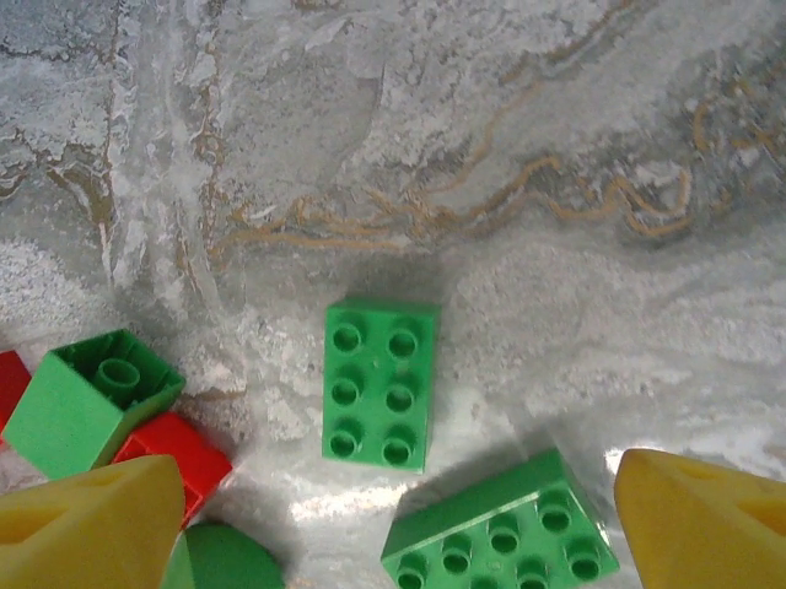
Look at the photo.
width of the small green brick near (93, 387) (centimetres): 3
